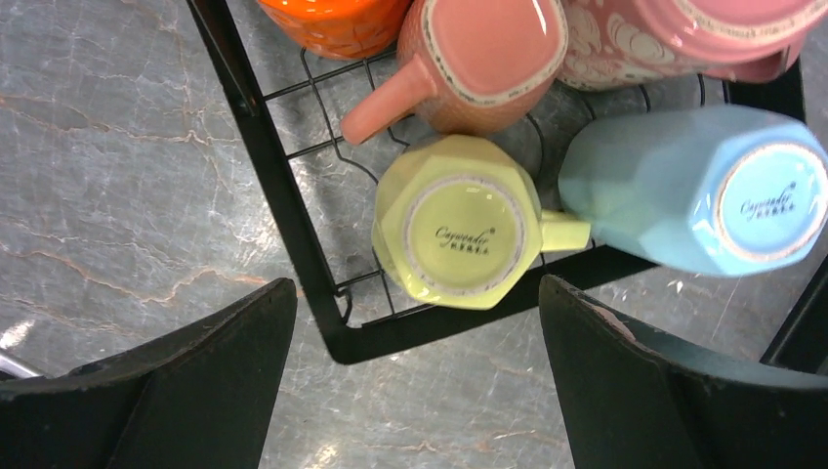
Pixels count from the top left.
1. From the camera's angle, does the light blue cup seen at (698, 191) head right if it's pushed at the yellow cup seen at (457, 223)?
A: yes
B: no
B: no
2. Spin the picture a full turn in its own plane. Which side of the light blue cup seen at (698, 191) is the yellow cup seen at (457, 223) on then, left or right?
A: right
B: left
B: left
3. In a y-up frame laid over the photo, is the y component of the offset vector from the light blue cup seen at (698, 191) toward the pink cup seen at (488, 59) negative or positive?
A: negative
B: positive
B: positive
